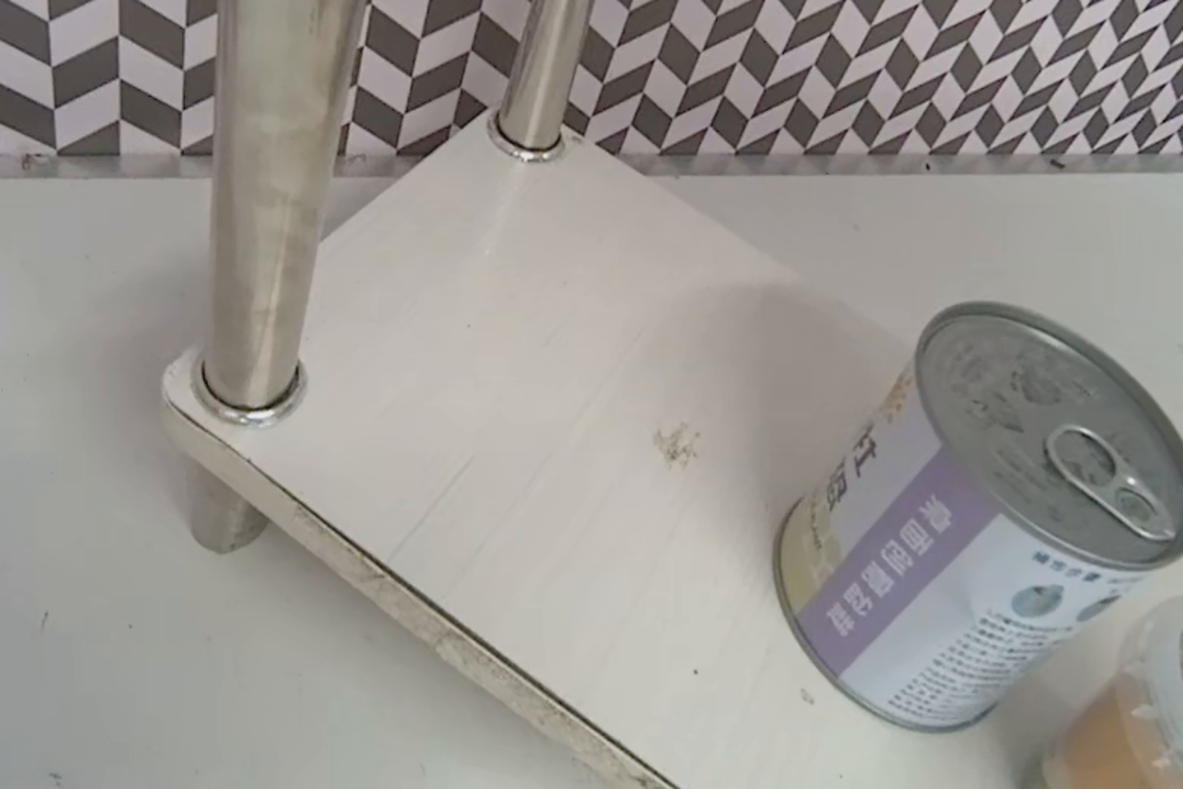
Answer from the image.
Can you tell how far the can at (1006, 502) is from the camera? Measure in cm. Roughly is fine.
24 centimeters
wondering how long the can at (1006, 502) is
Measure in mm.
113 millimeters
